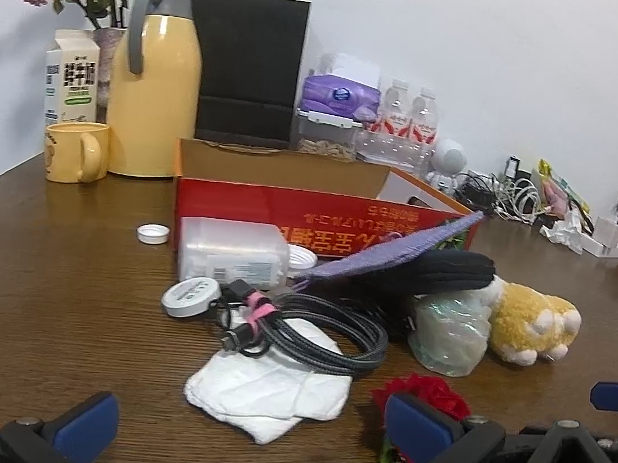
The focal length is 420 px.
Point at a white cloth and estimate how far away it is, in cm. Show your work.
Location: (266, 394)
Endpoints: (200, 369), (328, 420)
Size in the image = √((328 − 200)² + (420 − 369)²) = 138 px
Actual size ≈ 7.5 cm
Depth = focal length × actual size / size in the image = 420 × 7.5 / 138 = 22.8 cm
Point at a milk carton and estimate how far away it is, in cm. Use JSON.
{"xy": [72, 56], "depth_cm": 55.9}
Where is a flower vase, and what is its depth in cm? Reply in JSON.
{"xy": [107, 38], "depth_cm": 59.1}
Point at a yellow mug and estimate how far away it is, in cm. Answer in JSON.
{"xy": [75, 145], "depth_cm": 51.0}
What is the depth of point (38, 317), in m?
0.27
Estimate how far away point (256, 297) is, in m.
0.27
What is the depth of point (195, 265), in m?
0.31
